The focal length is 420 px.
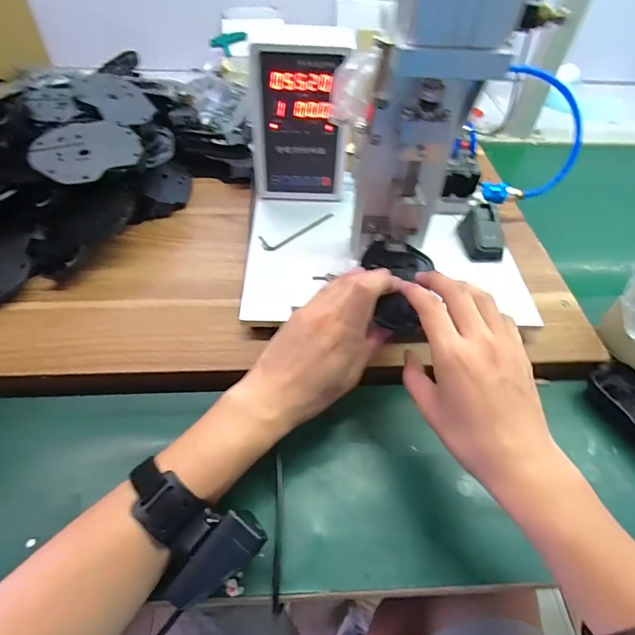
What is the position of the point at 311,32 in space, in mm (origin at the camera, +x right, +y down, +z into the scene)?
(-12, -595, 884)

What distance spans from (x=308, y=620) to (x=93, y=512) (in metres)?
0.820

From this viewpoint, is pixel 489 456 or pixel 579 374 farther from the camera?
pixel 579 374

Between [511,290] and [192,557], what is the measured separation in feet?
1.273

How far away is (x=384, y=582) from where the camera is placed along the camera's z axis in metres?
0.326

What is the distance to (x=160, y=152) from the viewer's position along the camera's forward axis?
1.739ft

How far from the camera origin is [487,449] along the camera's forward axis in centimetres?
27.8

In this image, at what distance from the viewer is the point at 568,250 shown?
46.65 inches

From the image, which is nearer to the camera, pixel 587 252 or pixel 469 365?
pixel 469 365

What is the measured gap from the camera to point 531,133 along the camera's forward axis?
0.807 m

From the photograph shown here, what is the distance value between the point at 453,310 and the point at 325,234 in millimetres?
237

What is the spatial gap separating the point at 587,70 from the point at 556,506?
1.200 m

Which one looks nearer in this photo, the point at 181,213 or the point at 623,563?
the point at 623,563

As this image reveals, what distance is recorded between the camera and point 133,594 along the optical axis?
0.925 feet

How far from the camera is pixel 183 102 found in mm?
744

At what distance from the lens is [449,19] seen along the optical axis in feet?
0.799

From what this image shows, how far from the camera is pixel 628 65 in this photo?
100.5 cm

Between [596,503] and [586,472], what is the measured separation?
0.481 feet

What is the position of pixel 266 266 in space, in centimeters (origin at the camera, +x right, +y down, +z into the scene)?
(-5.6, -5.6, 47.0)

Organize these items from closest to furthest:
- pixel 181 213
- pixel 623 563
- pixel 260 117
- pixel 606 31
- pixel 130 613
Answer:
1. pixel 623 563
2. pixel 130 613
3. pixel 260 117
4. pixel 181 213
5. pixel 606 31

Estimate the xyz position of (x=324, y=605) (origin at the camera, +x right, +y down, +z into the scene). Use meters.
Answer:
(0.016, 0.631, 0.929)

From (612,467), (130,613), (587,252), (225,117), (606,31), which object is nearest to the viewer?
(130,613)

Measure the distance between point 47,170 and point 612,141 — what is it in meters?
1.014
